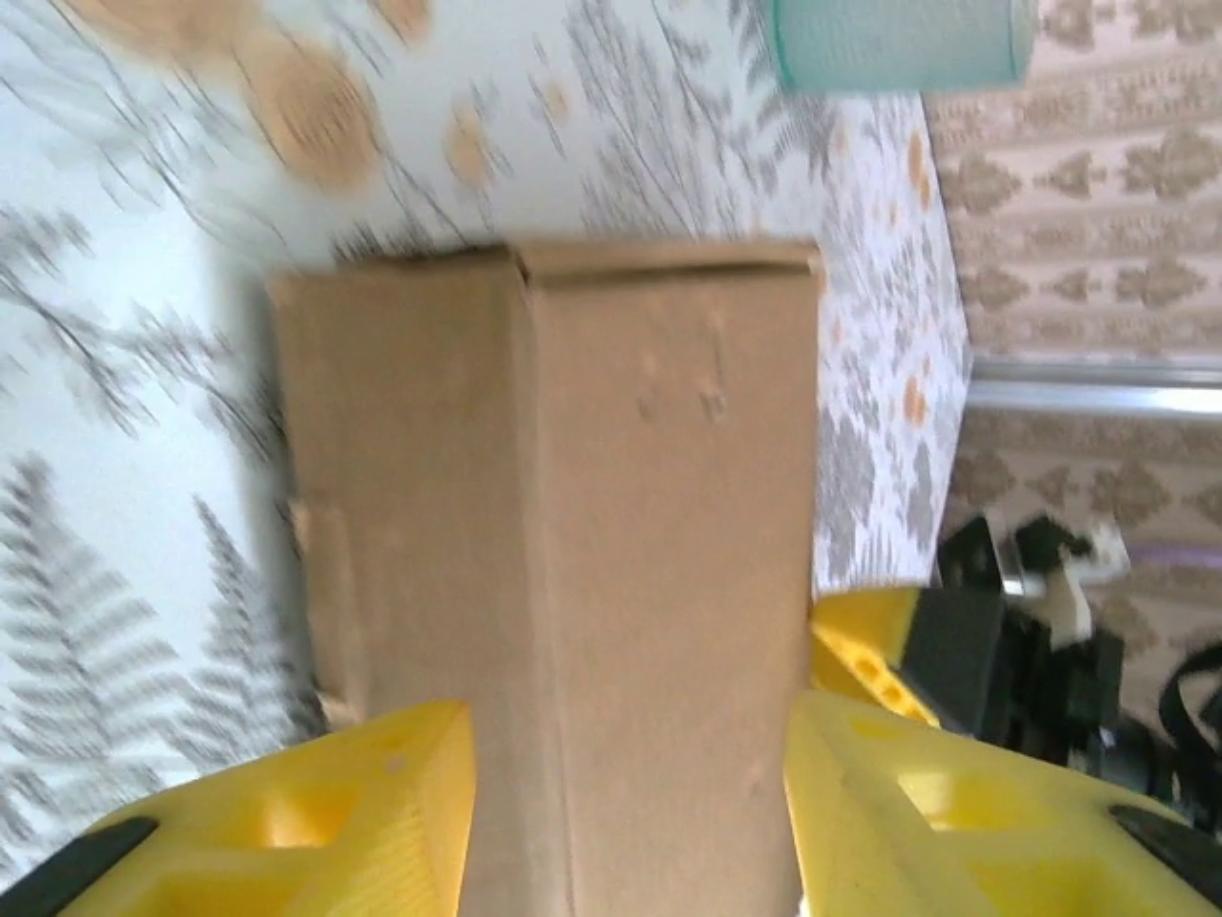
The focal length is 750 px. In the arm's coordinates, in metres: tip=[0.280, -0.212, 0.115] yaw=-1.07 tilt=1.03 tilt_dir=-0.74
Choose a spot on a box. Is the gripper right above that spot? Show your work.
Box: at (554, 438)
Going straight down, the gripper lands at: (205, 593)
Error right in the image ~ 0.042 m
Error up in the image ~ 0.029 m
Image right, in the arm's axes = (cos(yaw), sin(yaw)) = (cos(-1.07), sin(-1.07)) = (0.480, -0.877)
Image up, in the arm's axes = (-sin(yaw), cos(yaw)) = (0.877, 0.480)
Move = error right * image right + error up * image up = 0.042 * (0.480, -0.877) + 0.029 * (0.877, 0.480) = (0.046, -0.023) m
New position = tip + move = (0.280, -0.212) + (0.046, -0.023) = (0.326, -0.235) m
Length of the move = sqrt(0.046**2 + (-0.023)**2) = 0.051 m
Lined up (within 0.02 m)? 0.051 >= 0.02, so no
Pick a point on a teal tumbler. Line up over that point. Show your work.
Teal tumbler: at (833, 46)
Going straight down, the gripper lands at: (205, 593)
Error right in the image ~ 0.258 m
Error up in the image ~ 0.168 m
Image right, in the arm's axes = (cos(yaw), sin(yaw)) = (cos(-1.07), sin(-1.07)) = (0.480, -0.877)
Image up, in the arm's axes = (-sin(yaw), cos(yaw)) = (0.877, 0.480)
Move = error right * image right + error up * image up = 0.258 * (0.480, -0.877) + 0.168 * (0.877, 0.480) = (0.271, -0.146) m
New position = tip + move = (0.280, -0.212) + (0.271, -0.146) = (0.551, -0.358) m
Length of the move = sqrt(0.271**2 + (-0.146)**2) = 0.308 m
Already lined up (within 0.02 m)? 0.308 >= 0.02, so no
